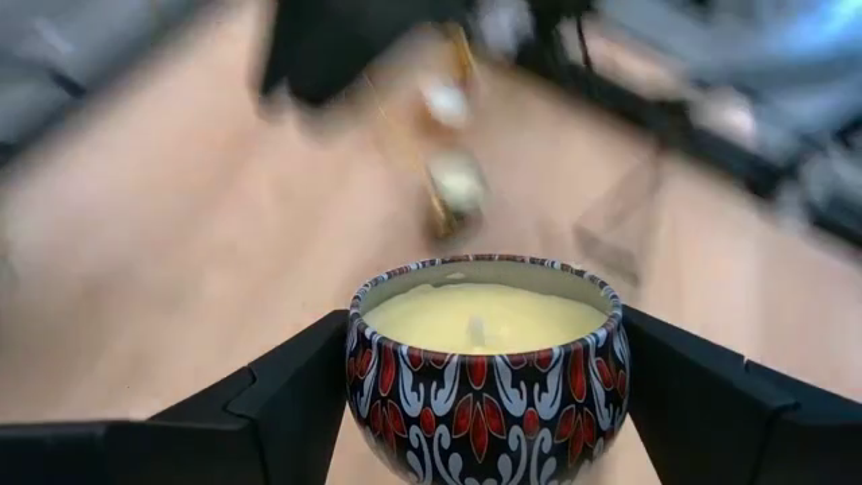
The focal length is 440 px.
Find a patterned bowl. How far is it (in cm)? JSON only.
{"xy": [472, 419], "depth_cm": 7.2}
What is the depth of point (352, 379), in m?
0.09
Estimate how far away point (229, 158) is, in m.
0.43
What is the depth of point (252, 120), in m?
0.46
